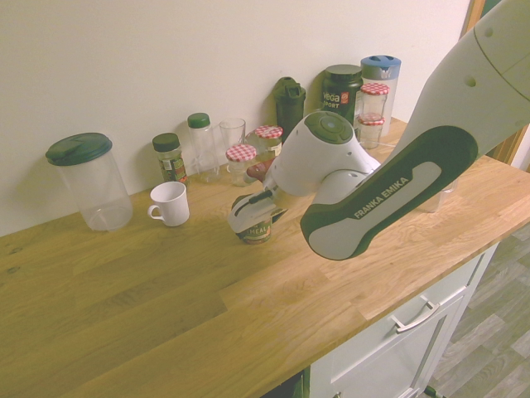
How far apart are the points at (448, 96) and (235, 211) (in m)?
0.368
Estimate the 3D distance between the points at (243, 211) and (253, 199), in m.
0.031
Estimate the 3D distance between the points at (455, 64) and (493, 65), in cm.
3.5
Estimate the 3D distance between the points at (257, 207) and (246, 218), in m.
0.026
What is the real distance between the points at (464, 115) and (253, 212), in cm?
34.0
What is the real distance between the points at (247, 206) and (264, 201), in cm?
3.8
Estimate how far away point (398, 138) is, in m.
0.353
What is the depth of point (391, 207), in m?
0.373
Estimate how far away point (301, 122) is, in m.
0.476
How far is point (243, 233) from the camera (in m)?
0.678
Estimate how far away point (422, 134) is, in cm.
32.1
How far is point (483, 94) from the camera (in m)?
0.296
